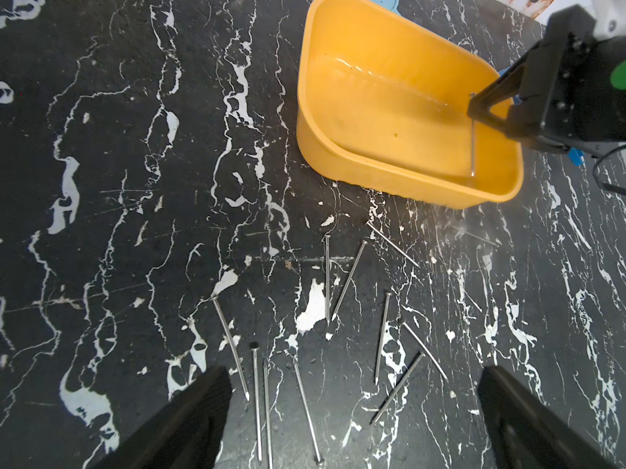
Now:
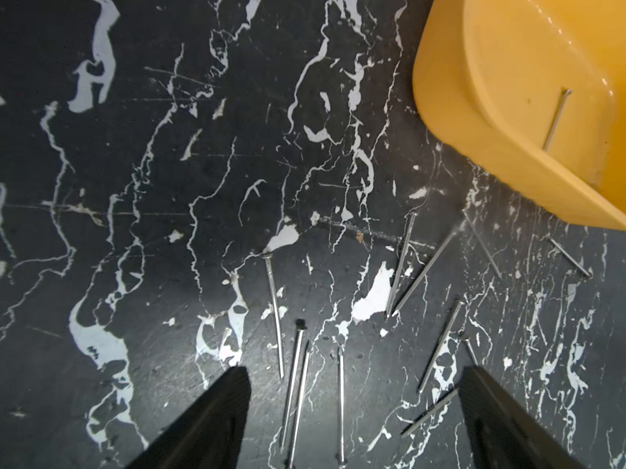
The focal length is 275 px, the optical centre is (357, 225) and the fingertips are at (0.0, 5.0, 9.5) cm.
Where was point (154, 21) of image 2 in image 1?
[103, 161]
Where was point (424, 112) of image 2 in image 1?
[312, 165]
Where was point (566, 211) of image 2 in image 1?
[449, 201]
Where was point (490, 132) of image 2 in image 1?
[349, 163]
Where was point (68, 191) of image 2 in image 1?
[52, 290]
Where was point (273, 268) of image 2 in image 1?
[221, 306]
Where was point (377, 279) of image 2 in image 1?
[312, 294]
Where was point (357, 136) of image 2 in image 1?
[268, 194]
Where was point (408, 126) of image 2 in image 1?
[306, 176]
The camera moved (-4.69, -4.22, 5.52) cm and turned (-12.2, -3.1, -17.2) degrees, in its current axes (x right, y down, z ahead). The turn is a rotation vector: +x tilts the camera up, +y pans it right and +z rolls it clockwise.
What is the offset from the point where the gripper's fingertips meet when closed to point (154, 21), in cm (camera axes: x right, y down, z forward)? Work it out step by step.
Match in image 1: (103, 161)
Lens distortion: small
Corrected for the turn = (103, 161) rotated by (12.2, 3.1, 17.2) degrees = (145, 23)
Shift in x = 145 - 154 = -9 px, too small to triangulate
Depth by eye ≈ 13.5 cm
Right of the camera ≈ -10.0 cm
Down from the camera ≈ -9.4 cm
Offset = (right, down, depth) - fingertips = (-10.0, -9.4, 13.5) - (0.0, 5.0, 9.5) = (-10.0, -14.4, 4.0) cm
Between the fingers? no
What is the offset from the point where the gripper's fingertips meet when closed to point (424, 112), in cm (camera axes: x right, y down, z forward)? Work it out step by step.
Match in image 1: (312, 165)
Lens distortion: small
Corrected for the turn = (312, 165) rotated by (12.2, 3.1, 17.2) degrees = (354, 92)
Shift in x = 354 - 424 = -70 px
Pixels from centre = 354 - 357 = -3 px
Depth = (focal length × move right - pixels from centre × move ahead) / shift = (275 × (-4.69) - (-3) × 5.52) / (-70) = (-1289.75 - (-16.56)) / (-70) = -1273.19 / (-70) = 18.2 cm
Right of the camera ≈ 4.4 cm
Down from the camera ≈ -7.0 cm
Offset = (right, down, depth) - fingertips = (4.4, -7.0, 18.2) - (0.0, 5.0, 9.5) = (4.4, -12.0, 8.7) cm
Between the fingers? no
